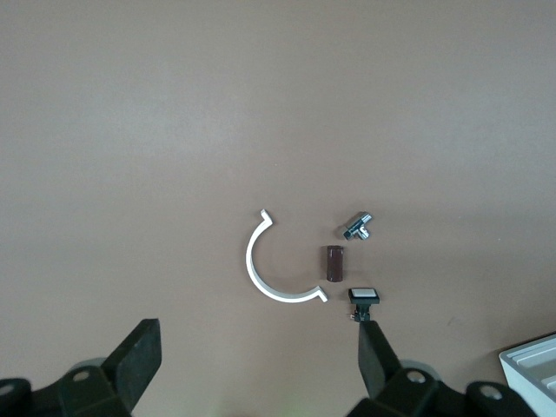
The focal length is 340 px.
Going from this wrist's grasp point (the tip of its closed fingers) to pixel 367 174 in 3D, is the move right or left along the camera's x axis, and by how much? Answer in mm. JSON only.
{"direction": "right", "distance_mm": 165}

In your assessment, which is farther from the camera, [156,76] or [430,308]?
[430,308]

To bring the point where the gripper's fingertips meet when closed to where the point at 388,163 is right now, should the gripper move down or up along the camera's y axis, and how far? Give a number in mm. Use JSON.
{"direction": "up", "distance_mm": 148}

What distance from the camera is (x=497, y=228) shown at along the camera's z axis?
0.608m

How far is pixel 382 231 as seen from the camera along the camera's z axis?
611mm

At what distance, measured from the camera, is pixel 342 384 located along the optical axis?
65.7 centimetres

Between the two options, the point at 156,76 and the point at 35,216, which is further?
the point at 35,216

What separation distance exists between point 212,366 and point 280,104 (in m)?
0.510

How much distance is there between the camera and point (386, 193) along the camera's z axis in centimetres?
60.1

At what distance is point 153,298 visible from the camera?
63.6cm

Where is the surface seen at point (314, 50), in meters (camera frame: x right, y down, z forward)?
(0.056, -0.274, 0.568)

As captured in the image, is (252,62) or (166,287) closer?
(252,62)

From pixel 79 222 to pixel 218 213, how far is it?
10.20 inches

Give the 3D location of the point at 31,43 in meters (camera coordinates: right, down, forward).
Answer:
(-0.426, -0.288, 0.572)

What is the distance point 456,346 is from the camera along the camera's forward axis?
2.108ft

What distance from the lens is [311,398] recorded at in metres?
0.662

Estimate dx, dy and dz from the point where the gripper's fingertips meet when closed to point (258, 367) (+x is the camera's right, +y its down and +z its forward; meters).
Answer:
(-0.033, 0.241, 0.490)

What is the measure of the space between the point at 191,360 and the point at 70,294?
0.263 meters

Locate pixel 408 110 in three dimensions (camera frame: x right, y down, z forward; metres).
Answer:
(0.221, -0.176, 0.580)

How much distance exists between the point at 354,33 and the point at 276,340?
1.865ft

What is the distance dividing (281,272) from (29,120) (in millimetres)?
525

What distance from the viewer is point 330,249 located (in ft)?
1.947

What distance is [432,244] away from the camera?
61.4 cm

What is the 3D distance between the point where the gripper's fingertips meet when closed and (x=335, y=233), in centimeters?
46.3

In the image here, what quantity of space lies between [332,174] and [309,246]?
0.448 feet
